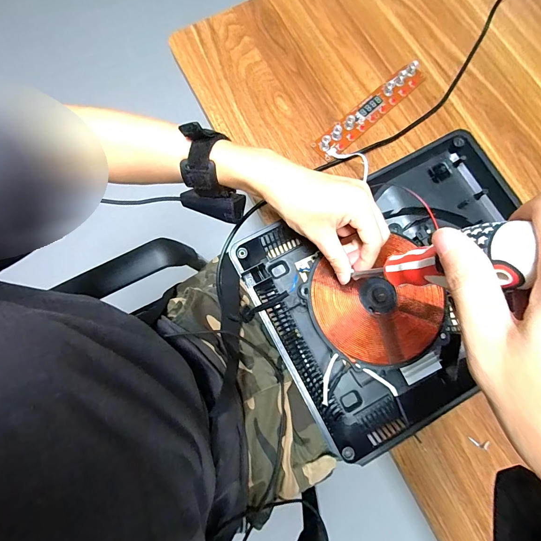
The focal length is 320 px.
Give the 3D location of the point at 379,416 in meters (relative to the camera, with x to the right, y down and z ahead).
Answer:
(0.128, 0.171, 0.380)

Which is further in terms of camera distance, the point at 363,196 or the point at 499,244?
the point at 363,196

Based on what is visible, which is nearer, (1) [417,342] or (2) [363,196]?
(2) [363,196]

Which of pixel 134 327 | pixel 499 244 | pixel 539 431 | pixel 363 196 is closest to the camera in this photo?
pixel 539 431

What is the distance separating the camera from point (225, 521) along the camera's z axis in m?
0.489

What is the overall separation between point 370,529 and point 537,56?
31.53 inches

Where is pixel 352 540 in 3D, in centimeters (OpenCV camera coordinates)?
(13.3, 43.6, 52.8)

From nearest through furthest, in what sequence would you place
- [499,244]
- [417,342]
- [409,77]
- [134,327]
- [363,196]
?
[499,244], [363,196], [417,342], [134,327], [409,77]

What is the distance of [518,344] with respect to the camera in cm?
12.0

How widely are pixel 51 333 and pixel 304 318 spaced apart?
0.842 feet

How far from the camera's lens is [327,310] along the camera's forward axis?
363mm

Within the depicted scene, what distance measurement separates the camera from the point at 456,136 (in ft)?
1.325

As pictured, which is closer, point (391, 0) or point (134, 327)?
point (134, 327)

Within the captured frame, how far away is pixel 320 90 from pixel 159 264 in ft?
1.240

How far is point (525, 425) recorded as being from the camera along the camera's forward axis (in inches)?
4.66

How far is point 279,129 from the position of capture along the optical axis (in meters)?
0.474

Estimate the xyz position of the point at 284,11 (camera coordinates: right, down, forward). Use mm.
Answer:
(23, -424, 510)

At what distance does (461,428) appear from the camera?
39.3 cm

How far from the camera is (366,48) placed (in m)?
0.498

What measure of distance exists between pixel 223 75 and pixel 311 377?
0.462 metres

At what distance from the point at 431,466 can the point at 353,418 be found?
0.373 ft

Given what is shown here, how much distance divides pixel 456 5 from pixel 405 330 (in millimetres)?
539

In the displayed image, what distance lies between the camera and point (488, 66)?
48.5 cm
